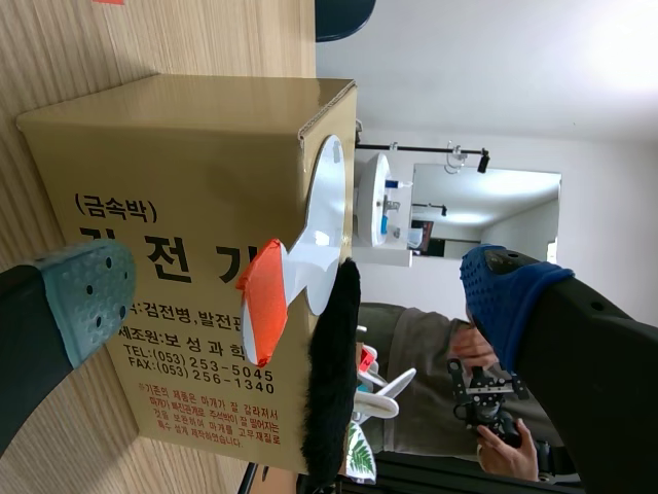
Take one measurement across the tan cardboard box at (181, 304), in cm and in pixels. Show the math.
Actual size ≈ 18.9 cm
Edge pixels: (178, 442), (188, 76)
Size in the image = √((188 − 178)² + (442 − 76)²) = 366 px
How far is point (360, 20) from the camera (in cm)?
53.2
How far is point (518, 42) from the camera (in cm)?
152.6
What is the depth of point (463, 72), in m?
1.79
